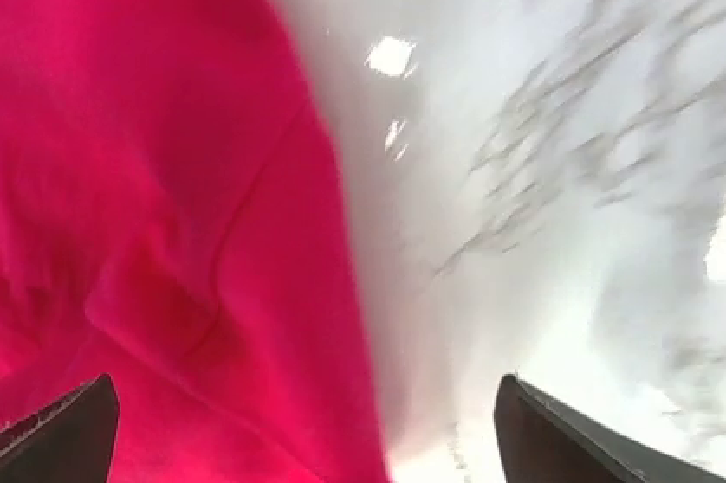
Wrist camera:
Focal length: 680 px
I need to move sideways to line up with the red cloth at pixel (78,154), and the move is 2.8 inches left.
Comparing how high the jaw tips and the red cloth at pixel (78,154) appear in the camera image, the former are lower.
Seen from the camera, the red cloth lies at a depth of 8.3 inches.
